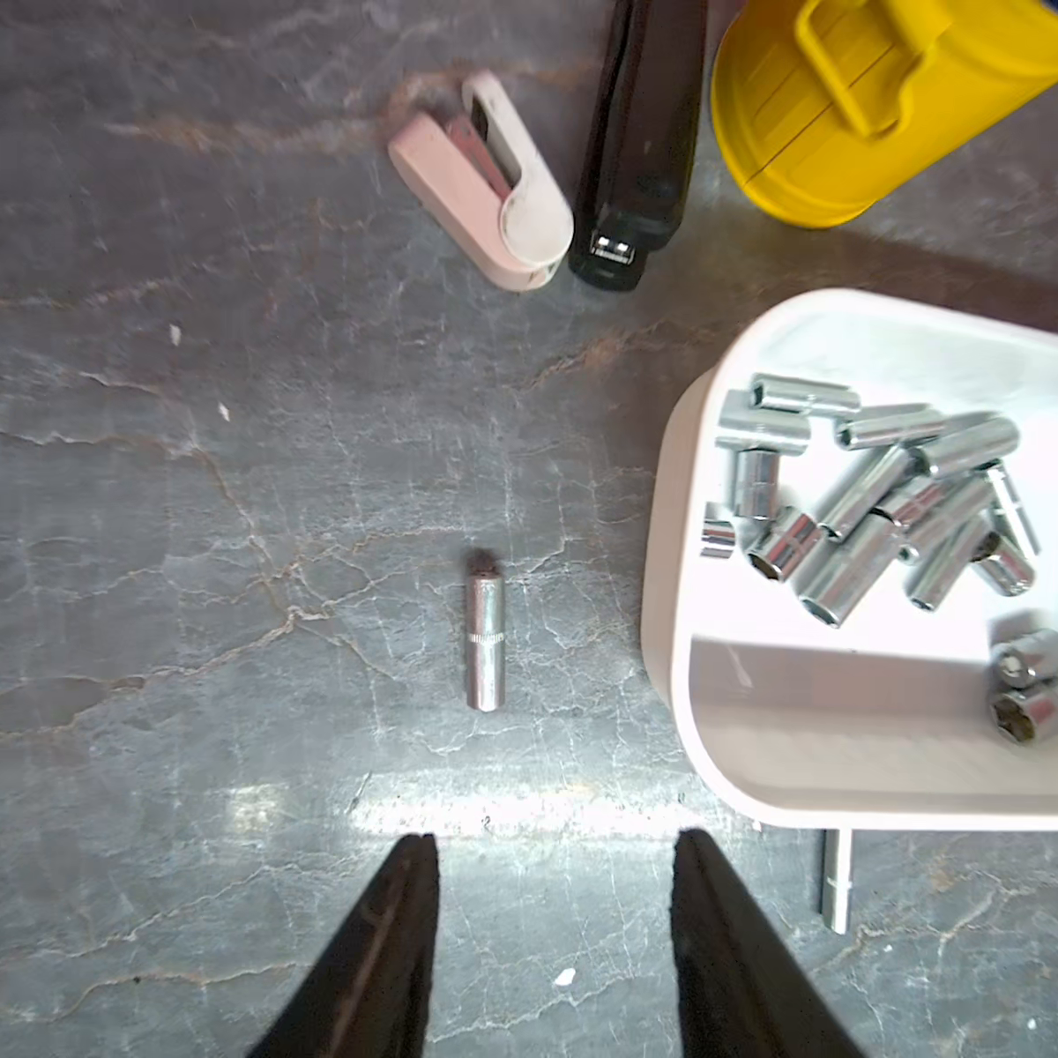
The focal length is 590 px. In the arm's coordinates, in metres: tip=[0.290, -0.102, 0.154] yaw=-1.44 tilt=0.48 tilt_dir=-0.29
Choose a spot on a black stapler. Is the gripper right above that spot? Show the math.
Black stapler: at (636, 147)
Where the gripper would land: (479, 654)
Gap right in the image: about 0.049 m
Gap up in the image: about 0.164 m
Image right, in the arm's axes = (cos(yaw), sin(yaw)) = (cos(-1.44), sin(-1.44)) = (0.130, -0.991)
Image up, in the arm's axes = (-sin(yaw), cos(yaw)) = (0.991, 0.130)
Move = gap right * image right + gap up * image up = 0.049 * (0.130, -0.991) + 0.164 * (0.991, 0.130) = (0.169, -0.027) m
Target = tip + move = (0.290, -0.102) + (0.169, -0.027) = (0.459, -0.129) m
Length of the move = sqrt(0.169^2 + (-0.027)^2) = 0.171 m
Lined up (within 0.02 m)? 0.171 >= 0.02, so no
